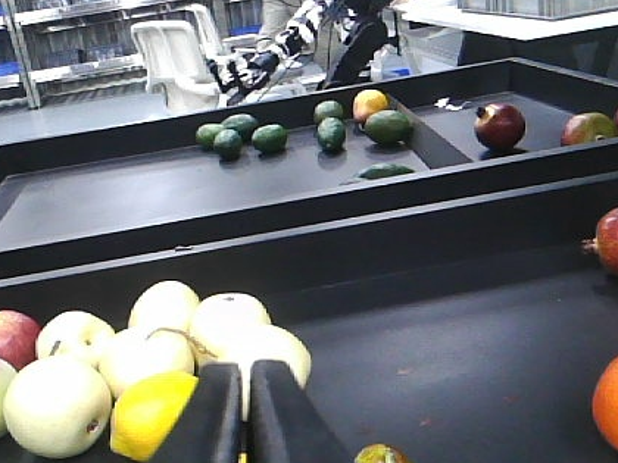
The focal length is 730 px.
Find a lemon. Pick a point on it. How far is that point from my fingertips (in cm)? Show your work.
Where the fingertips would meet: at (238, 416), depth ≈ 12.0 cm
Lemon: at (146, 410), depth ≈ 57.4 cm
Forward = object depth - fingertip depth = 57.4 - 12.0 = 45.4 cm
Right of the fingertips ≈ -7.2 cm
Down from the fingertips ≈ 10.8 cm
Distance = sqrt(forward^2 + right^2 + down^2) = sqrt(45.4^2 + (-7.2)^2 + 10.8^2) = 47.2 cm
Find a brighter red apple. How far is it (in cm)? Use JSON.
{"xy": [499, 122], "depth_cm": 119.2}
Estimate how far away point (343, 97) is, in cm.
159.5
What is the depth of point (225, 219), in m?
0.936
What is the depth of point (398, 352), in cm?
69.5
